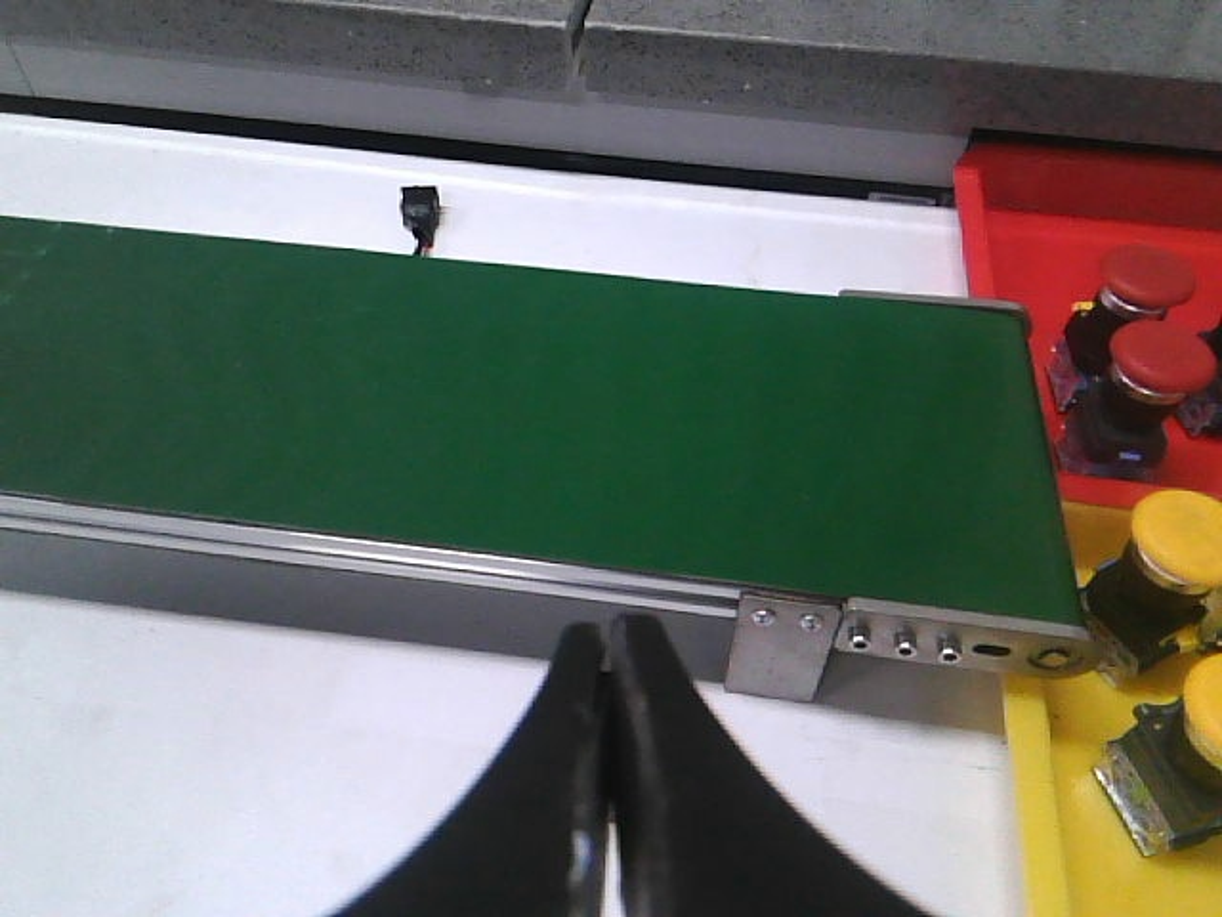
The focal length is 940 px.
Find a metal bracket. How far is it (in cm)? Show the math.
Pixel: (783, 635)
Opposite edges: (735, 639), (829, 652)
Span in pixels = √((829 - 735)² + (652 - 639)²) = 95 px
Physical span ≈ 3.3 cm
Distance from the camera = focal length · physical span / span in pixels = 940 · 3.3 / 95 = 32.7 cm
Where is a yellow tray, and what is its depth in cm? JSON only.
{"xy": [1083, 868], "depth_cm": 31.7}
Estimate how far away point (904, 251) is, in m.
0.527
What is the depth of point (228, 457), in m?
0.346
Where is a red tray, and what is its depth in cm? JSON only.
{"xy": [1041, 209], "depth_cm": 53.9}
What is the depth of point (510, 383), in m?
0.370
